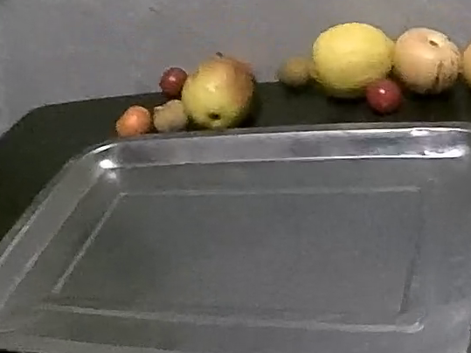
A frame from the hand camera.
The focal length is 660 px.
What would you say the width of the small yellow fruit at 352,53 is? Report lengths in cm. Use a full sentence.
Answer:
The width across the small yellow fruit at 352,53 works out to 5.5 centimetres.
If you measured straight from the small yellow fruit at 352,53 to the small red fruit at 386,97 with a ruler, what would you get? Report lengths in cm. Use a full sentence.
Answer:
The distance separating the small yellow fruit at 352,53 and the small red fruit at 386,97 is roughly 3.8 centimetres.
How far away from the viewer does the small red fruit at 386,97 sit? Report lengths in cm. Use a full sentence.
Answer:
The camera is separated from the small red fruit at 386,97 by 41.9 centimetres.
